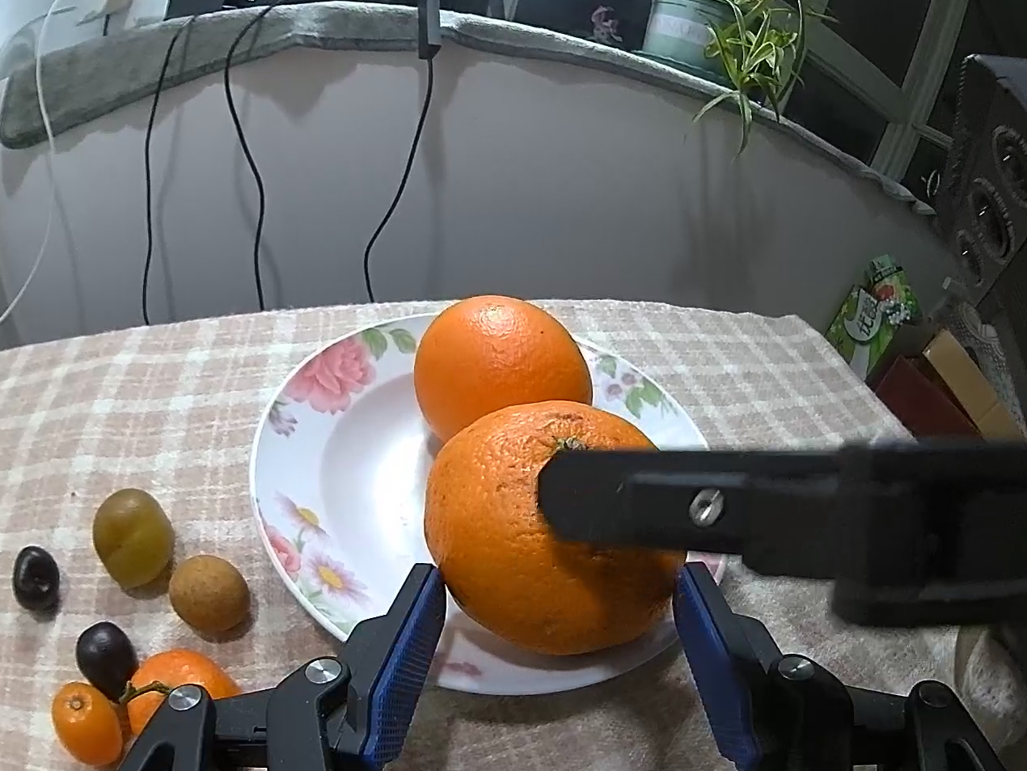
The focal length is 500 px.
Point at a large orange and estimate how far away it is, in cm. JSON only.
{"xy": [549, 595], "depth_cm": 10.7}
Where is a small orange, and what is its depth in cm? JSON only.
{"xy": [175, 668], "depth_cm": 9.2}
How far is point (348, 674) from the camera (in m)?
0.07
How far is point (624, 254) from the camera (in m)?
0.55
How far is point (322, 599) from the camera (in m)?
0.12
